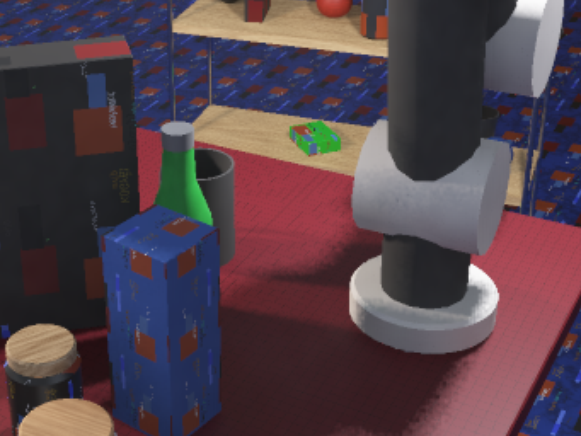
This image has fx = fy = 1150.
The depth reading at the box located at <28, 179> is 1.069 m.
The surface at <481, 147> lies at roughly 1.090 m from the camera.
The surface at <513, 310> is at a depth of 1.221 m.
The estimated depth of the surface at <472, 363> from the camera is 1.141 m.
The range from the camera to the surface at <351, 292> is 1.185 m.
